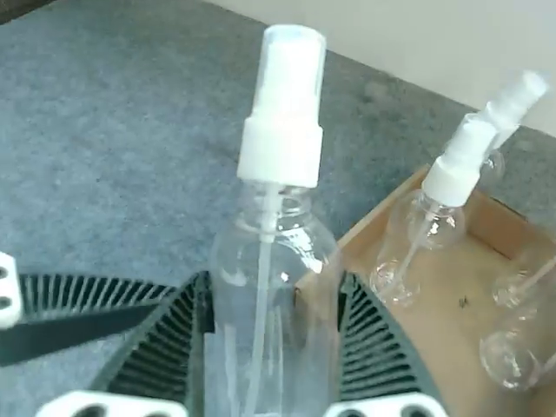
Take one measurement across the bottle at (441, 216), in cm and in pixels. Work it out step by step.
True size ~ 3.7 cm
Endpoints: (410, 192), (464, 234)
Apparent size = sqrt((464 - 410)**2 + (234 - 192)**2) = 68 px
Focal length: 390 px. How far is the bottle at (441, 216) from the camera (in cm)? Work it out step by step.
Depth = focal length * true size / apparent size = 390 * 3.7 / 68 = 21.2 cm
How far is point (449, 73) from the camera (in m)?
0.40
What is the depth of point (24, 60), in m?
0.46
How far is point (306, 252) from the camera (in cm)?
11.1
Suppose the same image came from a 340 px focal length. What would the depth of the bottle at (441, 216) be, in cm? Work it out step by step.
Depth = focal length * true size / apparent size = 340 * 3.7 / 68 = 18.5 cm
